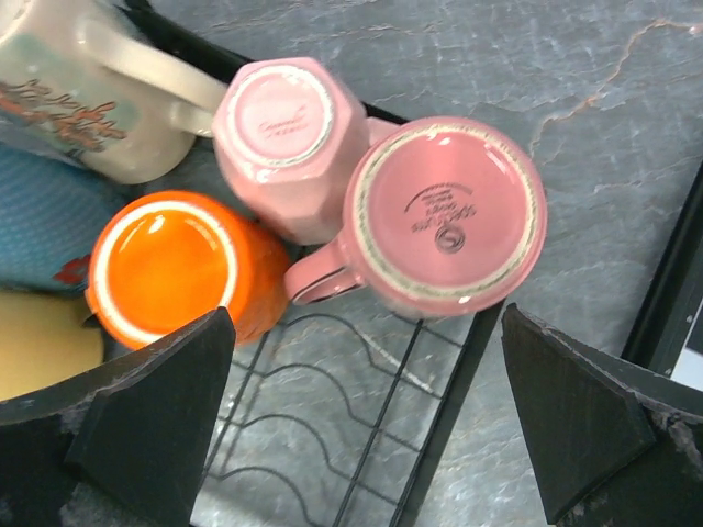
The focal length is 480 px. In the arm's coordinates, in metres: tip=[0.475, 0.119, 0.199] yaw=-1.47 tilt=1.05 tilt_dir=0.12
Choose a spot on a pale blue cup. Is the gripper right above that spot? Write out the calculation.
Pale blue cup: pixel (12, 211)
Where the gripper would land: (375, 331)
Gap right in the image ≈ -0.177 m
Gap up in the image ≈ 0.055 m
Image right, in the arm's axes = (cos(yaw), sin(yaw)) = (cos(-1.47), sin(-1.47)) = (0.101, -0.995)
Image up, in the arm's axes = (-sin(yaw), cos(yaw)) = (0.995, 0.101)
Move = gap right × image right + gap up × image up = -0.177 × (0.101, -0.995) + 0.055 × (0.995, 0.101) = (0.037, 0.182) m
Goal = tip + move = (0.475, 0.119) + (0.037, 0.182) = (0.512, 0.301) m
Distance to move = √(0.037² + 0.182²) = 0.186 m
Lined up (within 0.02 m)? 0.186 ≥ 0.02, so no
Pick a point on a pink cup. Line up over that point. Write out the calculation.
Pink cup: pixel (293, 131)
Where the gripper would land: (375, 331)
Gap right in the image ≈ -0.035 m
Gap up in the image ≈ 0.084 m
Image right, in the arm's axes = (cos(yaw), sin(yaw)) = (cos(-1.47), sin(-1.47)) = (0.101, -0.995)
Image up, in the arm's axes = (-sin(yaw), cos(yaw)) = (0.995, 0.101)
Move = gap right × image right + gap up × image up = -0.035 × (0.101, -0.995) + 0.084 × (0.995, 0.101) = (0.080, 0.043) m
Goal = tip + move = (0.475, 0.119) + (0.080, 0.043) = (0.555, 0.162) m
Distance to move = √(0.080² + 0.043²) = 0.091 m
Already lined up (within 0.02 m)? 0.091 ≥ 0.02, so no
